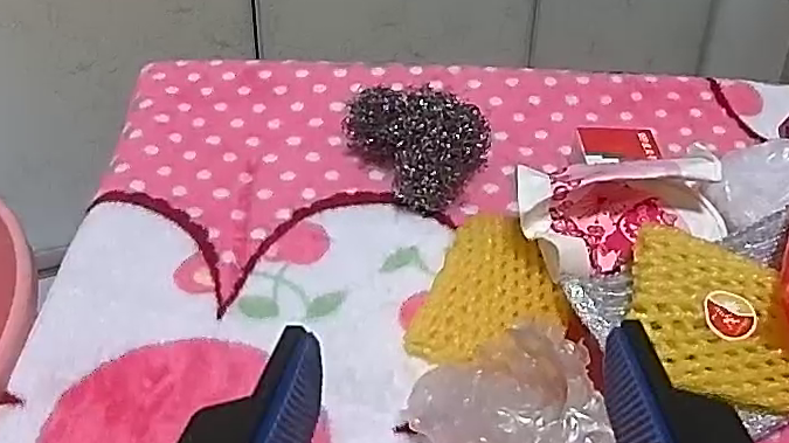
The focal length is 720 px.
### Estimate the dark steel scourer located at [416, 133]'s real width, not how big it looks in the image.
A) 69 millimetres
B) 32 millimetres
A

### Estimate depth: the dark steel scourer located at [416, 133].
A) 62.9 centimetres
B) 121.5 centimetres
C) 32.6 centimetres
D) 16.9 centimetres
C

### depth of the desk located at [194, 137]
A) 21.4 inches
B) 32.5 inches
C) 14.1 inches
C

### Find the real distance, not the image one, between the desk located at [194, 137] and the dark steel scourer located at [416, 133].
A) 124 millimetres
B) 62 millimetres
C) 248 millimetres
A

